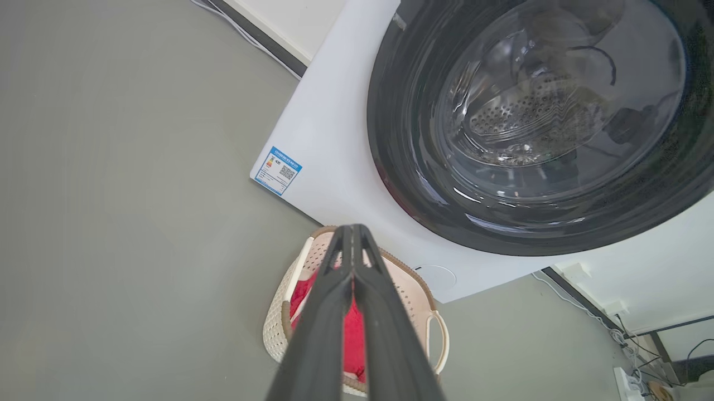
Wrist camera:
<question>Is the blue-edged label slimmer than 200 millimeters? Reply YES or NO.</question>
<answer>YES.</answer>
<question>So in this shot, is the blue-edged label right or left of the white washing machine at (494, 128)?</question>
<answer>Left.</answer>
